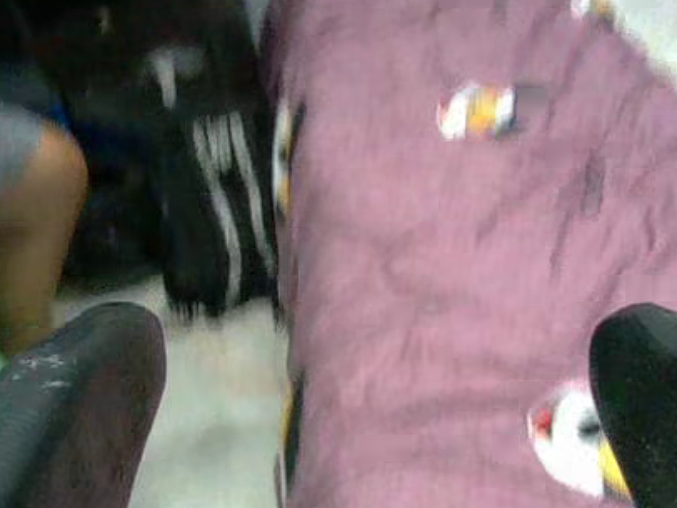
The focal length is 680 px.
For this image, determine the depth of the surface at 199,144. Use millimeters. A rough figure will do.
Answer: 1171
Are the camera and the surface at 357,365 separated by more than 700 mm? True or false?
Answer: false
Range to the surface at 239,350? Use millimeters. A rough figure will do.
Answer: 1164
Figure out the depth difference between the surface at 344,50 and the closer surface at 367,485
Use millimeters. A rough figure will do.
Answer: 555
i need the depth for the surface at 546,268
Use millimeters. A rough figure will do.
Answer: 580
